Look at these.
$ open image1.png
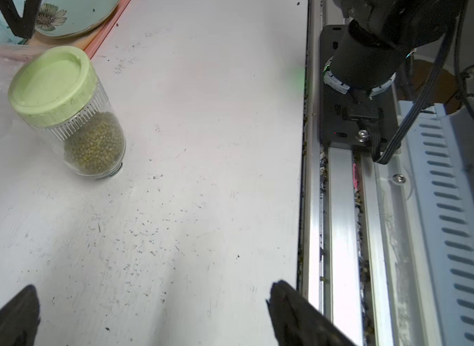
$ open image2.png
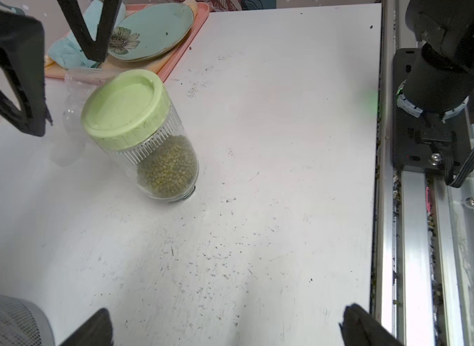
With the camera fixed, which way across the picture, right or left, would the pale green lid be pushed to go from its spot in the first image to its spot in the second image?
right

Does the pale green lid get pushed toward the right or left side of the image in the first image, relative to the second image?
left

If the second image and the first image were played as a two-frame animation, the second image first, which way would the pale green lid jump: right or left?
left

